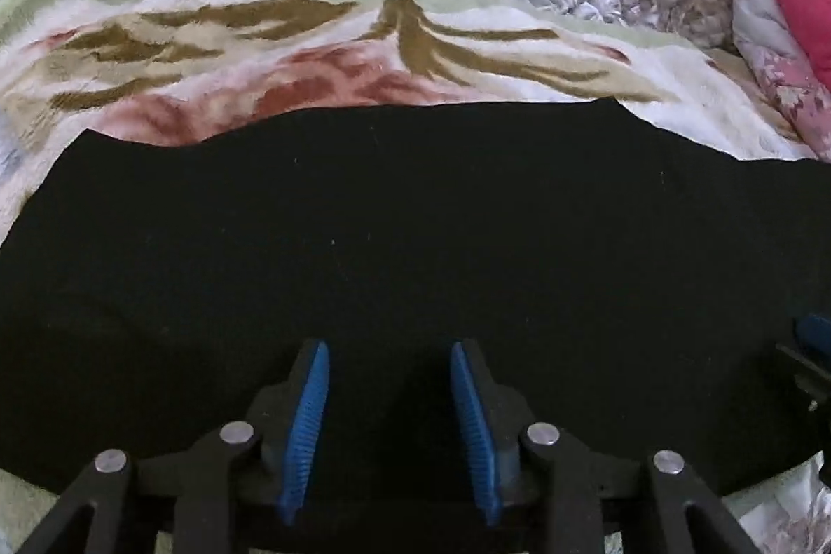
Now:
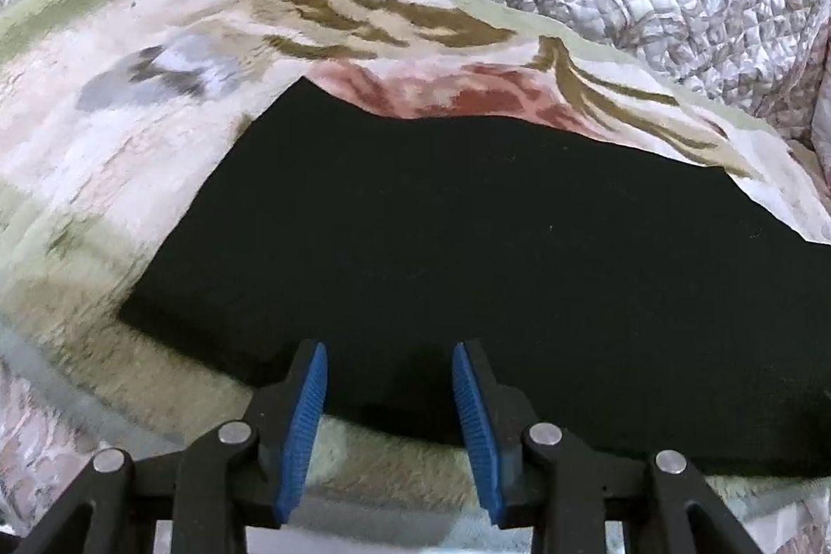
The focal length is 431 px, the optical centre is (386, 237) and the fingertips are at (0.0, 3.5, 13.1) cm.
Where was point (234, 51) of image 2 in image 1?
[20, 124]
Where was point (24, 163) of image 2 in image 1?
out of view
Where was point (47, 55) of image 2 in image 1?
out of view
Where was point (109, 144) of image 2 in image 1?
out of view
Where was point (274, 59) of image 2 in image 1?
[58, 120]
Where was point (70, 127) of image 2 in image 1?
out of view
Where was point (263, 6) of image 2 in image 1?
[56, 63]
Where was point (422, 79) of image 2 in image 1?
[232, 88]
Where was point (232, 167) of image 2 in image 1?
[7, 255]
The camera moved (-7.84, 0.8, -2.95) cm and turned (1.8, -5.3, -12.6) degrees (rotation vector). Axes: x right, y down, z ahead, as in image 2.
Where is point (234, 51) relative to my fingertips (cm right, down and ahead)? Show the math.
In image 1: (20, 124)
Lens distortion: too large to triangulate
Estimated depth ≈ 21.0 cm
Right of the camera ≈ -8.3 cm
Down from the camera ≈ -10.2 cm
Offset = (right, down, depth) − fingertips = (-8.3, -10.2, 21.0) − (0.0, 3.5, 13.1) = (-8.3, -13.7, 7.9) cm
Would closing now pinch that exact spot? no
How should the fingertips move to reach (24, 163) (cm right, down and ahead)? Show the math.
In image 1: out of view, so can't triangulate
Estimated depth ≈ 14.3 cm
Right of the camera ≈ -16.6 cm
Down from the camera ≈ -3.4 cm
Offset = (right, down, depth) − fingertips = (-16.6, -3.4, 14.3) − (0.0, 3.5, 13.1) = (-16.6, -6.9, 1.2) cm
Would closing now pinch that exact spot? no
